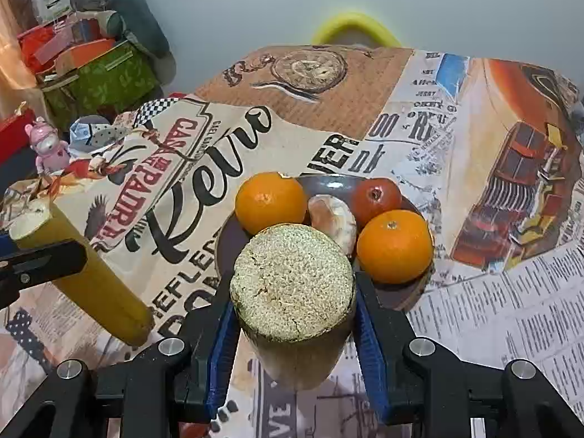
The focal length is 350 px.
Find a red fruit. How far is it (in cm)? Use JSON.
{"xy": [375, 197], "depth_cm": 30.1}
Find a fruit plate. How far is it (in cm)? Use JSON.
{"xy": [233, 237], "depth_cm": 32.5}
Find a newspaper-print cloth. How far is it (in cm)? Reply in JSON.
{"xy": [533, 270], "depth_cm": 24.9}
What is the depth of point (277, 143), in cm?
46.4
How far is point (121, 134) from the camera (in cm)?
75.0
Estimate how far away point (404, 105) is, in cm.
47.7
